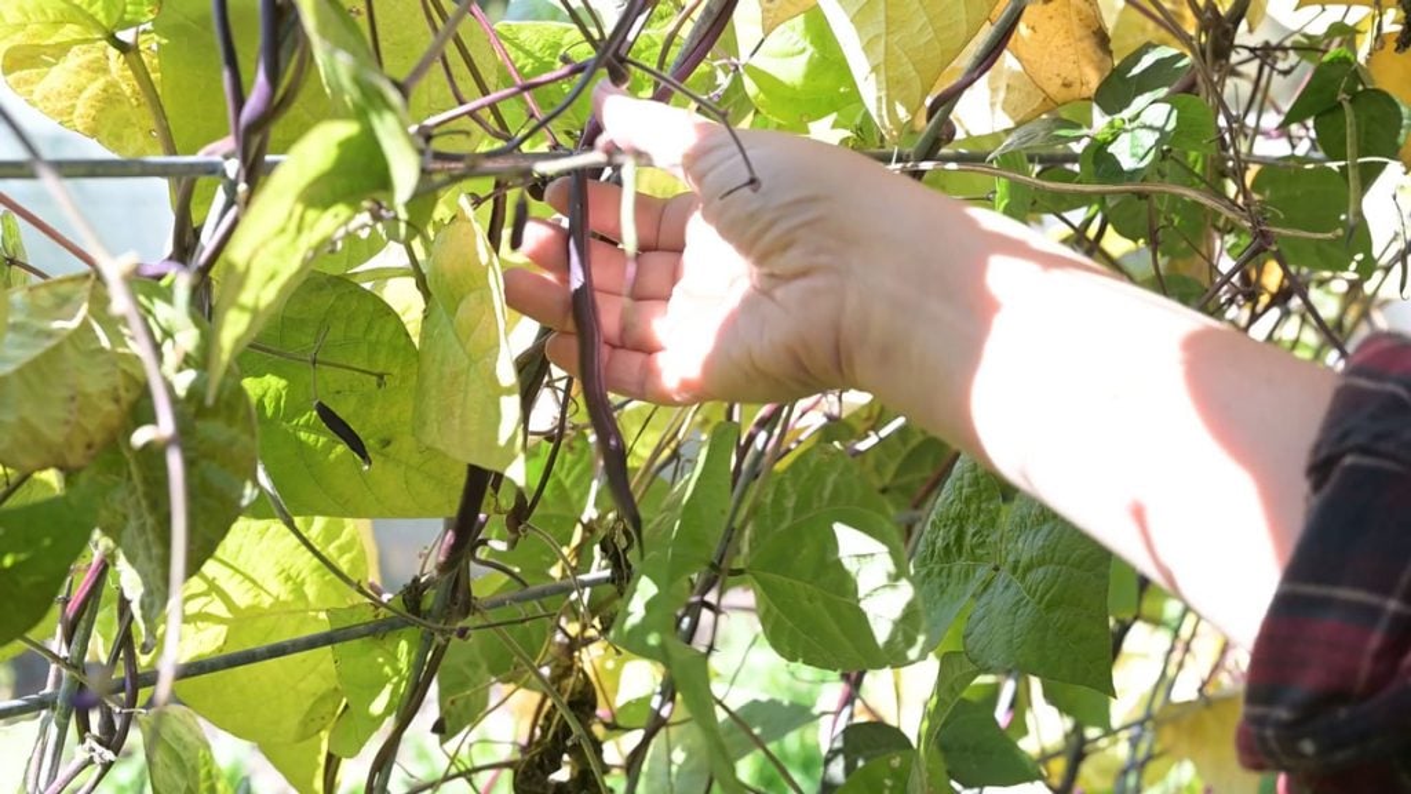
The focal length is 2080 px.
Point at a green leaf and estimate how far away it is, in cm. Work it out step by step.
Position in the image: (469, 356)
Endpoints: (463, 207), (477, 463)
Apparent span = √((477 − 463)² + (463 − 207)²) = 256 px
Physical span ≈ 10.2 cm
Distance = focal length × physical span ÷ apparent span = 2080 × 10.2 ÷ 256 = 82.9 cm
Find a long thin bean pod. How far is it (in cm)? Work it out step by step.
Position in the image: (594, 357)
Endpoints: (575, 171), (634, 542)
Apparent span = √((634 − 575)² + (542 − 171)²) = 376 px
Physical span ≈ 15.2 cm
Distance = focal length × physical span ÷ apparent span = 2080 × 15.2 ÷ 376 = 84.1 cm
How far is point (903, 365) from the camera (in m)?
0.90
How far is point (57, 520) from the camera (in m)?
0.73
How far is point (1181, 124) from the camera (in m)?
1.04
